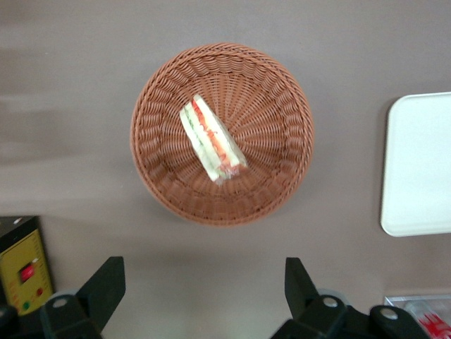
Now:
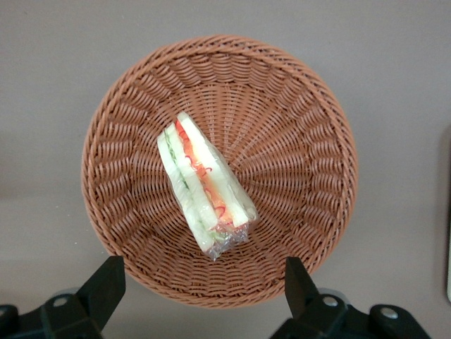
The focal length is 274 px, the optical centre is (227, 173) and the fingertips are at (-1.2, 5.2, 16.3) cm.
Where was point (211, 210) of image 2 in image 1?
[217, 157]
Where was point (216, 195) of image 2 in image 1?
[220, 148]
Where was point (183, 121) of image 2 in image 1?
[197, 101]
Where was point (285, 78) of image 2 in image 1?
[266, 71]
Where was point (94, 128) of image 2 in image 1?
[139, 105]
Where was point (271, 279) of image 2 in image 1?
[257, 208]
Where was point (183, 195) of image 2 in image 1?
[199, 148]
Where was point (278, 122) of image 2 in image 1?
[262, 101]
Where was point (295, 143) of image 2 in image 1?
[274, 115]
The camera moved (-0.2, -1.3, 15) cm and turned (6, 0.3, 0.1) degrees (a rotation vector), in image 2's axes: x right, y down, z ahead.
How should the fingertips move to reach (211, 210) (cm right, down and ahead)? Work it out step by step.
Same point in image 1: (217, 157)
Lens distortion: small
Without the rotation = (217, 157) rotated by (-6, -0.3, -0.1) degrees = (216, 186)
Disparity in y = 186 − 210 = -24 px
Pixels from centre = 186 − 173 = 13 px
Depth = (focal length × move down − pixels from centre × move ahead) ÷ disparity = (274 × (-1.3) − 13 × 15) ÷ (-24) = (-356.2 − 195) ÷ (-24) = -551.2 ÷ (-24) = 23.0 cm
Right of the camera = (x − centre x) × depth ÷ focal length = (211 − 227) × 23.0 ÷ 274 = -1.3 cm
Down from the camera = (y − centre y) × depth ÷ focal length = (210 − 173) × 23.0 ÷ 274 = 3.1 cm
Offset = (right, down, depth) − fingertips = (-1.3, 3.1, 23.0) − (-1.2, 5.2, 16.3) = (-0.1, -2.1, 6.7) cm
Between the fingers? no
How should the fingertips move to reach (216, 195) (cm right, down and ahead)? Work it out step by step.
Same point in image 1: (220, 148)
Lens distortion: small
Without the rotation = (220, 148) rotated by (-6, -0.3, -0.1) degrees = (219, 177)
Disparity in y = 177 − 195 = -18 px
Pixels from centre = 177 − 173 = 4 px
Depth = (focal length × move down − pixels from centre × move ahead) ÷ disparity = (274 × (-1.3) − 4 × 15) ÷ (-18) = (-356.2 − 60) ÷ (-18) = -416.2 ÷ (-18) = 23.1 cm
Right of the camera = (x − centre x) × depth ÷ focal length = (216 − 227) × 23.1 ÷ 274 = -0.9 cm
Down from the camera = (y − centre y) × depth ÷ focal length = (195 − 173) × 23.1 ÷ 274 = 1.9 cm
Offset = (right, down, depth) − fingertips = (-0.9, 1.9, 23.1) − (-1.2, 5.2, 16.3) = (0.3, -3.3, 6.8) cm
Between the fingers? no
